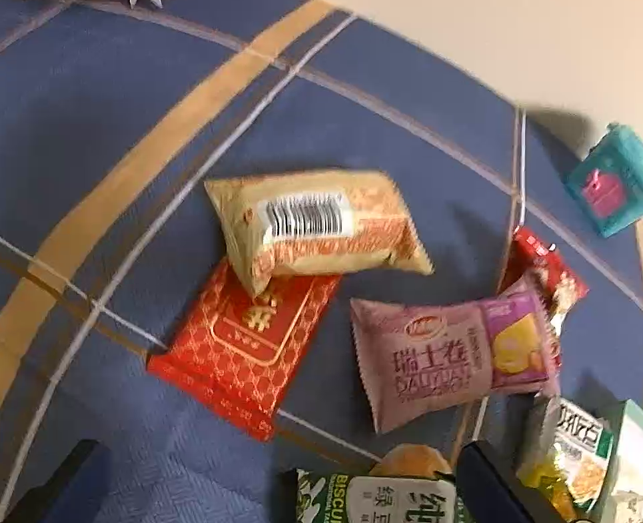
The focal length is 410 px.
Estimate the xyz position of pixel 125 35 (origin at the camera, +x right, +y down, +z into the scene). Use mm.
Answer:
(-146, -185, 261)

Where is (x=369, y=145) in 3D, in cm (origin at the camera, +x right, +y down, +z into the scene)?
(3.3, -7.8, 26.6)

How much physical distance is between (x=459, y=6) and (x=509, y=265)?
0.902 feet

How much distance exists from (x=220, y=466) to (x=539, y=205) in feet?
0.996

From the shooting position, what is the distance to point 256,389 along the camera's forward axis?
16.1 cm

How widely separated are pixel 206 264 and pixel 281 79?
16.1 cm

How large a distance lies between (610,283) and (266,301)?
30.8 centimetres

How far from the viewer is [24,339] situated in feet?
0.475

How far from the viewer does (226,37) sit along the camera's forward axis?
289 millimetres

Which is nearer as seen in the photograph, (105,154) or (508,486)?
(508,486)

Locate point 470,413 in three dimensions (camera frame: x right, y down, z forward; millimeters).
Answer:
(81, 78, 197)

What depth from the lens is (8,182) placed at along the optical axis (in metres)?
0.177

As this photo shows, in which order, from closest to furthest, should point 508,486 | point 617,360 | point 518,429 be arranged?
point 508,486 → point 518,429 → point 617,360

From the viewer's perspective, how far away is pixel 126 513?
0.415ft

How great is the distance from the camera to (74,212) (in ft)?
0.595

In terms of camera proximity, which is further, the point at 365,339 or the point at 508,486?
the point at 365,339

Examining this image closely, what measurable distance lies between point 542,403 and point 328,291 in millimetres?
138

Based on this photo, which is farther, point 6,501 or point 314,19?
point 314,19

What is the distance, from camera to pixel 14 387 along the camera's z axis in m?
0.134

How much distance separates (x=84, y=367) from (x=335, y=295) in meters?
0.124

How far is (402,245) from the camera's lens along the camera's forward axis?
194 millimetres

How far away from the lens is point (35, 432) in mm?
128

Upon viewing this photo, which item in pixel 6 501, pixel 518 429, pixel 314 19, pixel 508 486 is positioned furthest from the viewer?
pixel 314 19
